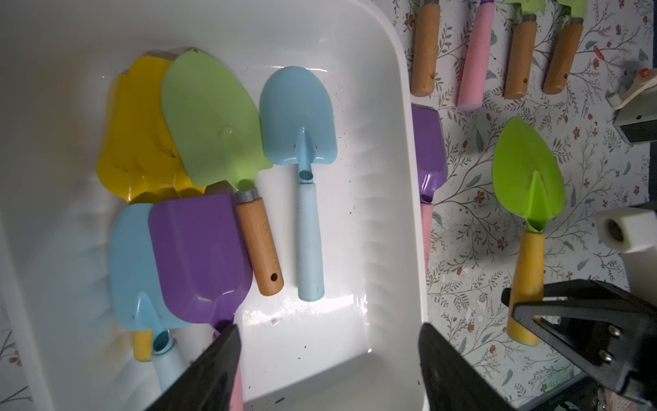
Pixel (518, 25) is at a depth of 28.0 centimeters.
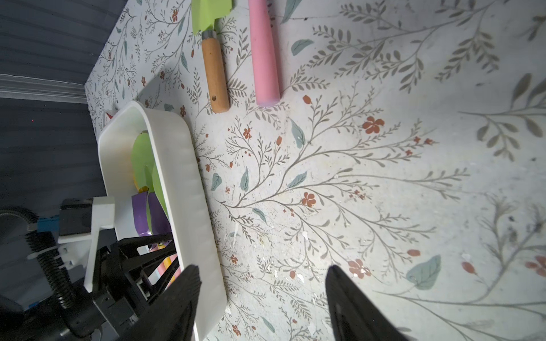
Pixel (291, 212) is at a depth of 22.1 centimeters.
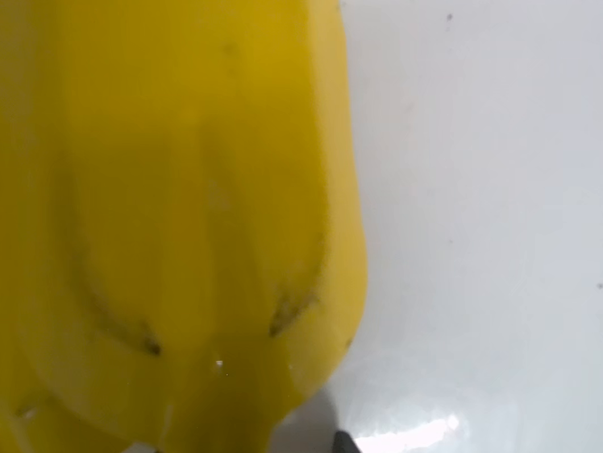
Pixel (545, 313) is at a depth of 9.9 centimeters.
